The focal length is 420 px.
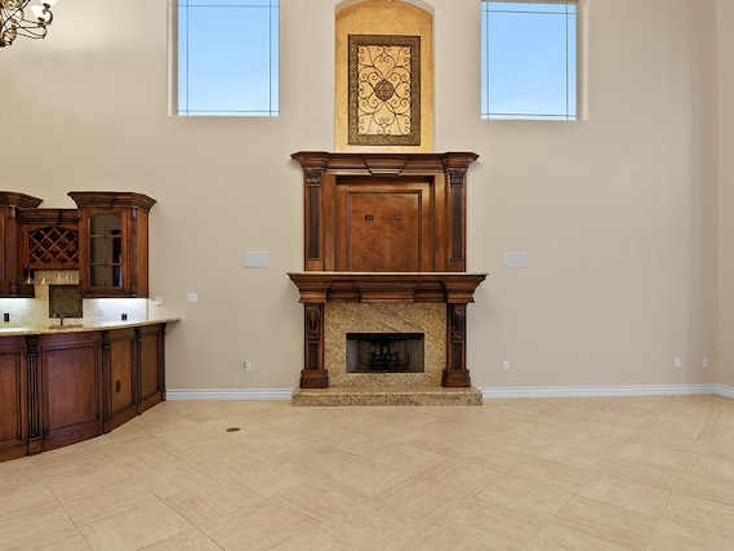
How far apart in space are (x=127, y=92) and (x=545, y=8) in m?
5.37

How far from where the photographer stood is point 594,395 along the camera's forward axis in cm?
523

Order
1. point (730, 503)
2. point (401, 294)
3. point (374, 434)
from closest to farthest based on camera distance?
point (730, 503) < point (374, 434) < point (401, 294)

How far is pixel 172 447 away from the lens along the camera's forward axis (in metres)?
3.54

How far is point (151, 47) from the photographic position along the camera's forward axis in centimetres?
506

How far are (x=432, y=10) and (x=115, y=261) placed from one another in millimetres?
4841

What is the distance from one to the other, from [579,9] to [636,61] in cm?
98

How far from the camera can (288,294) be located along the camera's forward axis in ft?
16.7

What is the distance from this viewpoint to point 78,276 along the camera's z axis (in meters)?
4.96

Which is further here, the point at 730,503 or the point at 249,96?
the point at 249,96

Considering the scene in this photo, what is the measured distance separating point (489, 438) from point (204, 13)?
5.94 meters

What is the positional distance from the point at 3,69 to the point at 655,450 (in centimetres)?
783

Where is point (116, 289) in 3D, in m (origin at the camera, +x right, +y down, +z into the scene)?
(-2.76, 0.16, 4.60)

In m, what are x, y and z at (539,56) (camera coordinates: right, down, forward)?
(2.25, -2.86, 5.51)

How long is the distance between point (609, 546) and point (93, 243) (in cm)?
523

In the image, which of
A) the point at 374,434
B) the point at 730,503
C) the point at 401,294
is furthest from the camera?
the point at 401,294

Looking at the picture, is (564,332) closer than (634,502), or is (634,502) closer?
(634,502)

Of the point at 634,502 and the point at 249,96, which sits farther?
the point at 249,96

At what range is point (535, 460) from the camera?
10.7 feet

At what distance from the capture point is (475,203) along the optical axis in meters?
5.19

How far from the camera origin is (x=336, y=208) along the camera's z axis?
5145 mm

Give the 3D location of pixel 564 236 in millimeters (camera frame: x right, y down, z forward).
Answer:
(2454, -480, 5254)

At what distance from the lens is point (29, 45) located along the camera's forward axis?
16.2 feet
